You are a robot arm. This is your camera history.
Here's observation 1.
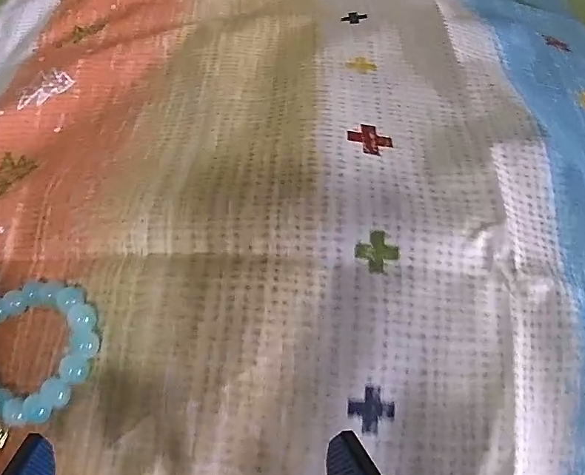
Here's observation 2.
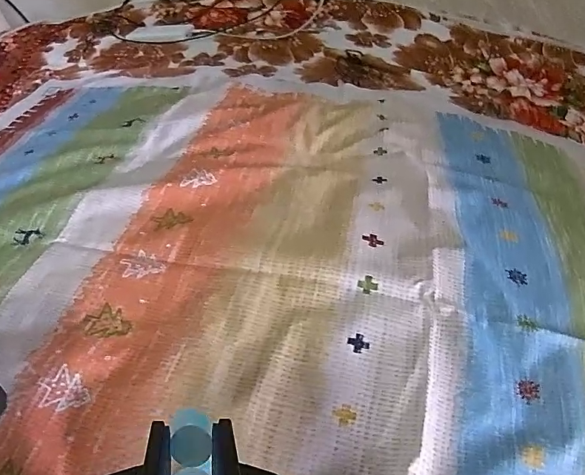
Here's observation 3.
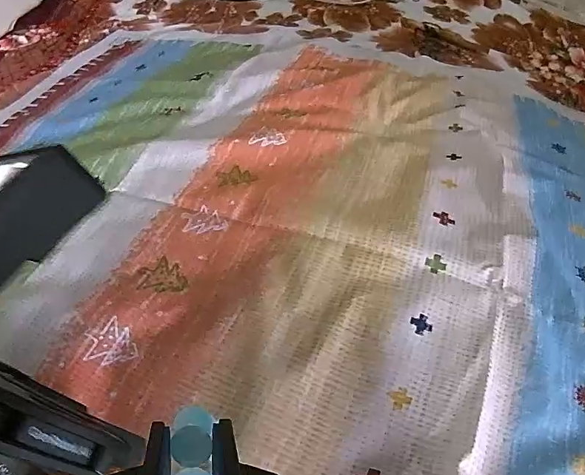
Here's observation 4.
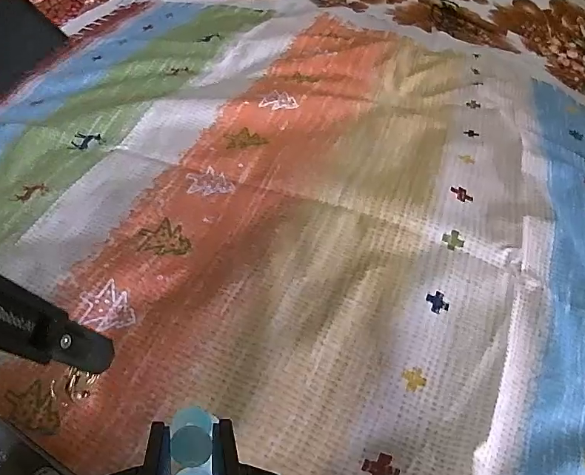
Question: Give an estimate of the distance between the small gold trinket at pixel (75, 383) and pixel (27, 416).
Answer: 3.5 cm

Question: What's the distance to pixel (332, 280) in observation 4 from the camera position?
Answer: 29.6 cm

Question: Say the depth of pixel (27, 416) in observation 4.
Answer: 21.4 cm

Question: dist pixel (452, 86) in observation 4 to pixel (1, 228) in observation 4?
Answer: 49.9 cm

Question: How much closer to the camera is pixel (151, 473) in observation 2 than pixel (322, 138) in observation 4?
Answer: 32.6 cm

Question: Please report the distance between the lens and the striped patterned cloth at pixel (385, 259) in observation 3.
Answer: 34.6 cm

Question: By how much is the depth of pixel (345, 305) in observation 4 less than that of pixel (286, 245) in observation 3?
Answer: 7.6 cm

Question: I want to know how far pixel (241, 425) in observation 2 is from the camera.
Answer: 26.7 cm

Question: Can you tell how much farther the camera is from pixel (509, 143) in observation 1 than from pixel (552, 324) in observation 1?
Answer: 4.0 cm

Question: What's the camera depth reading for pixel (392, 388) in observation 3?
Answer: 27.0 cm

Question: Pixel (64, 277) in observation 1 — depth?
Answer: 17.8 cm

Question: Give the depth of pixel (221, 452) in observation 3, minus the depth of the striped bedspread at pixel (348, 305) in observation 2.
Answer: -25.3 cm

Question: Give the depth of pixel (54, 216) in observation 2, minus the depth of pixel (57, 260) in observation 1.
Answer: 25.5 cm

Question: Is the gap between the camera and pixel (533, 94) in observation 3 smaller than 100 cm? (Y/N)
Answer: Y

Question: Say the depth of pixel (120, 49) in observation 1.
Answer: 26.6 cm

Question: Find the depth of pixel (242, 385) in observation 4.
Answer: 24.2 cm

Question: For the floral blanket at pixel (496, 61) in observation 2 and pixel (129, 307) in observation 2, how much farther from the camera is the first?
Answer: 45.6 cm

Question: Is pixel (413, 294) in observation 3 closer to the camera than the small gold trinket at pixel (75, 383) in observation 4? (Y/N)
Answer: N

